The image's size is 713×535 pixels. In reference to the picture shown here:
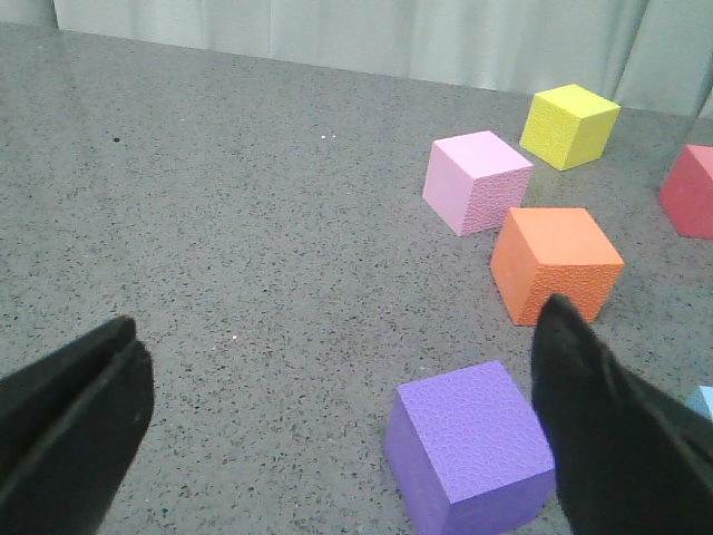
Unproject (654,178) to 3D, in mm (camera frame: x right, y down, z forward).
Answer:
(306, -66, 567)

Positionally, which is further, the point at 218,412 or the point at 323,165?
the point at 323,165

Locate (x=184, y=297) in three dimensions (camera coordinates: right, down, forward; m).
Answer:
(-0.122, 0.038, 0.386)

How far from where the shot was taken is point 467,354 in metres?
0.366

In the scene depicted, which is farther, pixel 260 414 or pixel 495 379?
pixel 260 414

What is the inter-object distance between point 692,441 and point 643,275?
0.423 m

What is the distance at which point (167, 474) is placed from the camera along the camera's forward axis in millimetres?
288

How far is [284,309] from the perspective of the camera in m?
0.384

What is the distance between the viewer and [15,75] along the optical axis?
0.625 meters

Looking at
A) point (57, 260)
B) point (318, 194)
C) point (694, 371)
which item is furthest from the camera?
point (318, 194)

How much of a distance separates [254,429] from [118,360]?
243 mm

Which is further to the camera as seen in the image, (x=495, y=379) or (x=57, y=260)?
(x=57, y=260)

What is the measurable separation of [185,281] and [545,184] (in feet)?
1.152

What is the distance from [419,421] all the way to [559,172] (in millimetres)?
385

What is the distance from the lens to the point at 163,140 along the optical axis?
1.786ft

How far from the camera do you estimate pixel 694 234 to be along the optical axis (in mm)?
488

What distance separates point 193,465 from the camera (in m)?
0.293

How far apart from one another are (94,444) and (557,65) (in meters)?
0.709

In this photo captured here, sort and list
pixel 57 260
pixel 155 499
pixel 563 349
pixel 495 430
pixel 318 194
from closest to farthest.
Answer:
pixel 563 349 < pixel 495 430 < pixel 155 499 < pixel 57 260 < pixel 318 194

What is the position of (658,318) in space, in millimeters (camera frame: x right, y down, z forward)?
(223, 56, 408)

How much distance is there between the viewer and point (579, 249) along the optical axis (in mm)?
366

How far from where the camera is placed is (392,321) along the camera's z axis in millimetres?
383

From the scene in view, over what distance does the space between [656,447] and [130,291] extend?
1.218 ft
